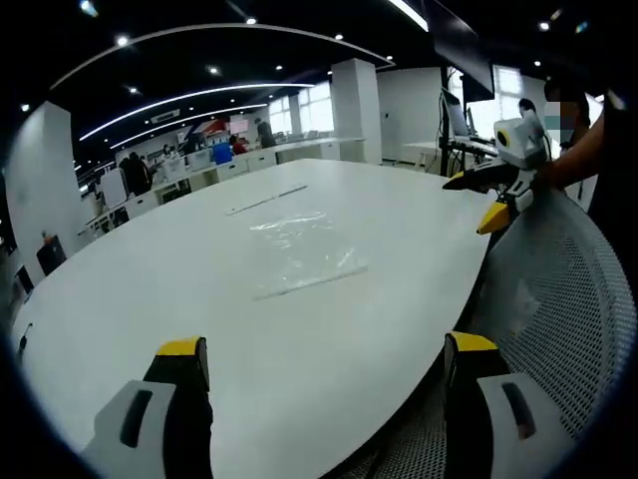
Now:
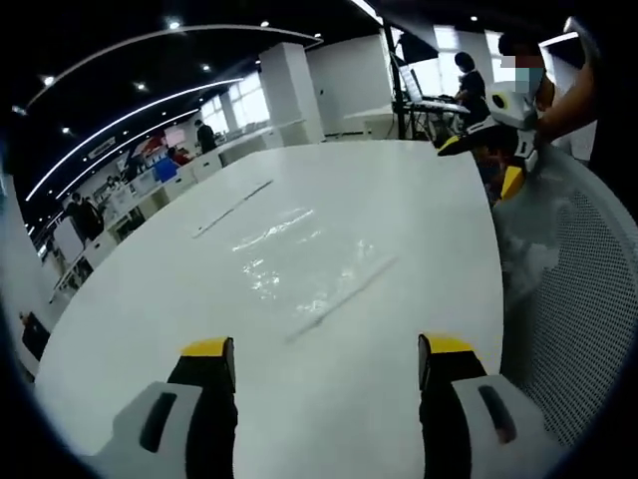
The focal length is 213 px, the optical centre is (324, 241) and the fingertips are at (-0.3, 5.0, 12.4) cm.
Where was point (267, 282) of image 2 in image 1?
[266, 259]
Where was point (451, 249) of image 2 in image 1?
[425, 268]
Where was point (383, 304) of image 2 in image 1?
[342, 295]
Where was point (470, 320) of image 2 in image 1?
[413, 327]
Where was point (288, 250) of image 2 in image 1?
[293, 240]
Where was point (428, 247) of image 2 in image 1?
[405, 263]
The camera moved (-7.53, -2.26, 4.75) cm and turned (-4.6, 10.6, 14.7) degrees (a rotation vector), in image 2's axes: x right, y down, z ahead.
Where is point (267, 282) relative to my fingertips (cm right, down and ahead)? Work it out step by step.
In image 1: (266, 259)
Lens distortion: small
With the camera's turn undone = (266, 259) rotated by (4.6, -10.6, -14.7) degrees = (227, 263)
Disparity in x = 227 - 267 = -40 px
Pixels from centre = 227 - 324 = -97 px
Depth = (focal length * move right - pixels from centre * move ahead) / disparity = (213 * (-7.53) - (-97) * 4.75) / (-40) = (-1603.89 - (-460.75)) / (-40) = -1143.14 / (-40) = 28.6 cm
Right of the camera ~ -7.9 cm
Down from the camera ~ 5.8 cm
From the fingertips = (right, down, depth) - fingertips = (-7.9, 5.8, 28.6) - (-0.3, 5.0, 12.4) = (-7.6, 0.8, 16.2) cm
Is that point where the fingertips would close? no
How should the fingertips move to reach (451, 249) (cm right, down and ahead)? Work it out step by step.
In image 1: (425, 268)
Lens distortion: too large to triangulate
Depth by eye ~ 25.1 cm
Right of the camera ~ 17.2 cm
Down from the camera ~ 1.2 cm
From the fingertips = (right, down, depth) - fingertips = (17.2, 1.2, 25.1) - (-0.3, 5.0, 12.4) = (17.5, -3.8, 12.7) cm
Is that point where the fingertips would close? no
